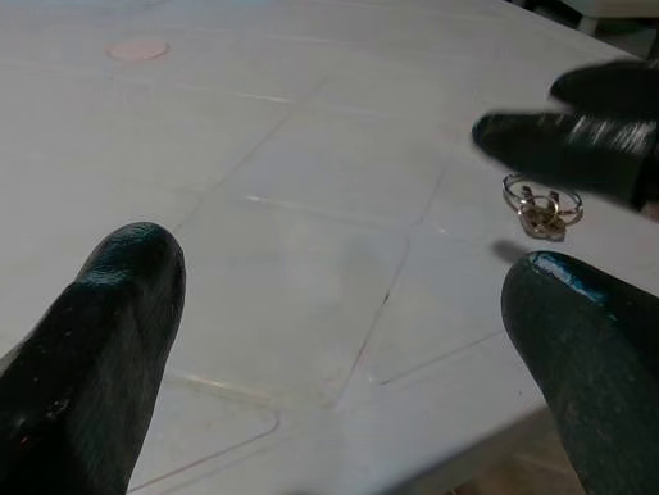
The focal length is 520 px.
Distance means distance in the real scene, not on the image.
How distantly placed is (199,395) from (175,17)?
1.408ft

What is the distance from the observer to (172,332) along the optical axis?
0.10 meters

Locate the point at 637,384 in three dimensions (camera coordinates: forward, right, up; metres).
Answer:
(0.068, 0.040, -0.017)

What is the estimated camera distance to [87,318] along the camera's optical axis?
6.7 cm

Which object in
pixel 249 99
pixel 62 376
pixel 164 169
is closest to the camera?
pixel 62 376

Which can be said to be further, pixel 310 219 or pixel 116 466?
pixel 310 219

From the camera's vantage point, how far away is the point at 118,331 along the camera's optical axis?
0.224ft

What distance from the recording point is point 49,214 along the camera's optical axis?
270mm

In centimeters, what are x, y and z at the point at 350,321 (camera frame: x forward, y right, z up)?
(22.3, 0.9, -3.1)

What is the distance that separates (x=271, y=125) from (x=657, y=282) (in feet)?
0.78

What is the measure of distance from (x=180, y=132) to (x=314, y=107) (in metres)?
0.10

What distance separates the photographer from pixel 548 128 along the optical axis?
0.18 meters

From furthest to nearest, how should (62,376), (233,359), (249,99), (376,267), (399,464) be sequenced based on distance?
(249,99) → (376,267) → (233,359) → (399,464) → (62,376)

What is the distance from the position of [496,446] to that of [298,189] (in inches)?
6.47

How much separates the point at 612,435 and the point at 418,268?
0.18 m

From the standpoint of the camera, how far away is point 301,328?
0.22 metres

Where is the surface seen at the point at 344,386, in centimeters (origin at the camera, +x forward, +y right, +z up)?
(20.0, 0.6, -5.3)

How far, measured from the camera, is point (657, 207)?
170mm

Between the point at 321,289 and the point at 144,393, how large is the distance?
0.16 meters

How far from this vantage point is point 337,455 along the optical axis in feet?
0.58

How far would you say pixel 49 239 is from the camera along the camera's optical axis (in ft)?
0.84

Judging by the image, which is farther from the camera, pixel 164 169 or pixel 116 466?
pixel 164 169

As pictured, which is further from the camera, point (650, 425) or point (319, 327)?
point (319, 327)
